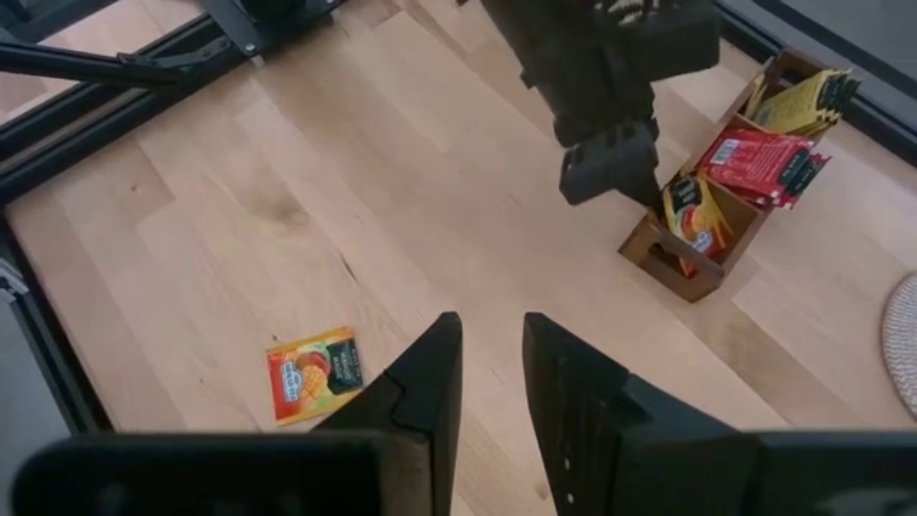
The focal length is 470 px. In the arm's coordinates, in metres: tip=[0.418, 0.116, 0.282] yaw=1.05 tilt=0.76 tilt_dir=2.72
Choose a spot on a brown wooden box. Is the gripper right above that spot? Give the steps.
Brown wooden box: at (717, 215)
Going straight down, the gripper lands at: (504, 415)
Error right in the image ≈ 0.193 m
Error up in the image ≈ 0.162 m
Image right, in the arm's axes = (cos(yaw), sin(yaw)) = (cos(1.05), sin(1.05)) = (0.498, 0.867)
Image up, in the arm's axes = (-sin(yaw), cos(yaw)) = (-0.867, 0.498)
Move = error right × image right + error up × image up = 0.193 × (0.498, 0.867) + 0.162 × (-0.867, 0.498) = (-0.044, 0.248) m
New position = tip + move = (0.418, 0.116) + (-0.044, 0.248) = (0.374, 0.364) m
Length of the move = √((-0.044)² + 0.248²) = 0.252 m
Lined up (within 0.02 m)? 0.252 ≥ 0.02, so no
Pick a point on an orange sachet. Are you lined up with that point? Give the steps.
Orange sachet: at (311, 376)
Going straight down, the gripper lands at: (504, 415)
Error right in the image ≈ -0.161 m
Error up in the image ≈ 0.031 m
Image right, in the arm's axes = (cos(yaw), sin(yaw)) = (cos(1.05), sin(1.05)) = (0.498, 0.867)
Image up, in the arm's axes = (-sin(yaw), cos(yaw)) = (-0.867, 0.498)
Move = error right × image right + error up × image up = -0.161 × (0.498, 0.867) + 0.031 × (-0.867, 0.498) = (-0.107, -0.124) m
New position = tip + move = (0.418, 0.116) + (-0.107, -0.124) = (0.311, -0.008) m
Length of the move = √((-0.107)² + (-0.124)²) = 0.164 m
Lined up (within 0.02 m)? 0.164 ≥ 0.02, so no
